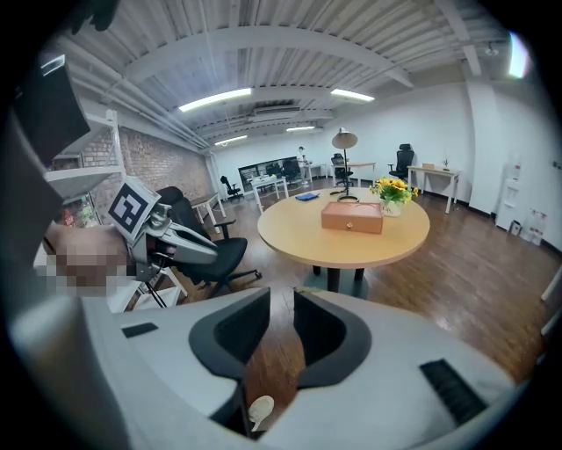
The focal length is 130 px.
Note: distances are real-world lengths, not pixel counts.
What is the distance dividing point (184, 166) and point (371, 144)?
5379mm

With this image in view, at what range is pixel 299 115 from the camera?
3.81m

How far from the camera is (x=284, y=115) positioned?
3.39 metres

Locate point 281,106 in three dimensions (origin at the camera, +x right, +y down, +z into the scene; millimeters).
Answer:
(-17, -3304, 3076)

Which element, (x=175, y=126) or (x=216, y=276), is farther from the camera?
(x=175, y=126)

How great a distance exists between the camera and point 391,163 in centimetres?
278.8

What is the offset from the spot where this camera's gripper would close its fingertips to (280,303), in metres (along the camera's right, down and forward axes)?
(-0.005, 0.617, 0.869)

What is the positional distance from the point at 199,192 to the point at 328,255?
4365 millimetres

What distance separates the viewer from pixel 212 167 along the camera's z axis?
15.728ft

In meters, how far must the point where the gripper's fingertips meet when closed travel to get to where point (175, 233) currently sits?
0.20

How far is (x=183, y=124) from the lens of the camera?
207.7 cm

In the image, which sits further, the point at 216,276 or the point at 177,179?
the point at 177,179

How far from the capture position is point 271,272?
1.32 meters

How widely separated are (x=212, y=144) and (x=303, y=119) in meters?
3.61

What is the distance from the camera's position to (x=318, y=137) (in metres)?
5.02

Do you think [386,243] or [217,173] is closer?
[386,243]

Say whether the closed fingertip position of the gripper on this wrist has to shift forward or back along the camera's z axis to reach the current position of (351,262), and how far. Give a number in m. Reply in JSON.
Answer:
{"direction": "forward", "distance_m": 0.230}

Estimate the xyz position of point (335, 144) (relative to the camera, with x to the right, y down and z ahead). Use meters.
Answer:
(0.291, -0.417, 0.623)

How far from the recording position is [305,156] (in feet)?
17.14

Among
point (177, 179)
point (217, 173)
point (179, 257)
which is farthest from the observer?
point (217, 173)

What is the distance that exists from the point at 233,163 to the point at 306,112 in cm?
337.4

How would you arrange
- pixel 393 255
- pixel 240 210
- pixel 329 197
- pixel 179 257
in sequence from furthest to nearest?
pixel 240 210 → pixel 329 197 → pixel 393 255 → pixel 179 257

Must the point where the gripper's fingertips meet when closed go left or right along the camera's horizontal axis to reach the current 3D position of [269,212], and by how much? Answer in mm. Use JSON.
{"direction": "left", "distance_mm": 80}

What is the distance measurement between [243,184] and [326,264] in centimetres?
545.6

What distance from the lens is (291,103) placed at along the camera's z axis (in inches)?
123.14

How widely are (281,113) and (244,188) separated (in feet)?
10.31

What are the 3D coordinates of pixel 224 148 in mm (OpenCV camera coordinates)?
(-2314, -2957, 4639)
